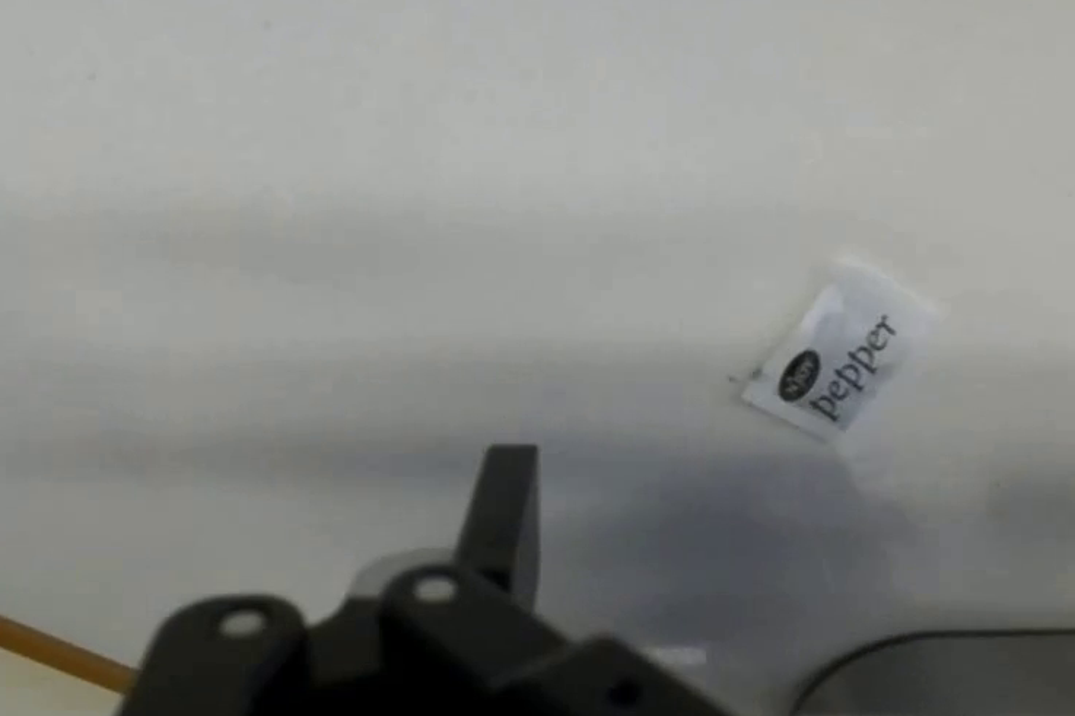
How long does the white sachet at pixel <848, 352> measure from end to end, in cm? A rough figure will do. 4cm
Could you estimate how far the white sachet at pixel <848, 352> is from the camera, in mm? 225mm
